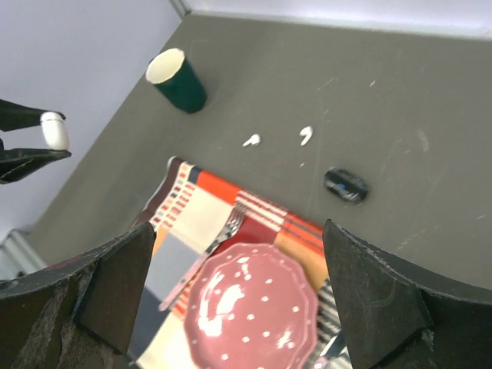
[INFO] real length of the dark green mug: 125 millimeters
[INFO] the dark green mug breadth: 72 millimeters
[INFO] nearest pick (the pink plate, the dark green mug): The pink plate
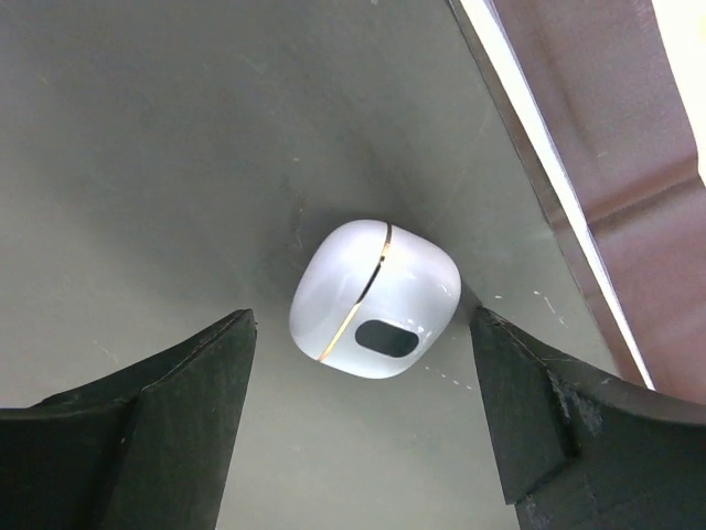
[INFO] the white charging case breadth: 43 millimeters
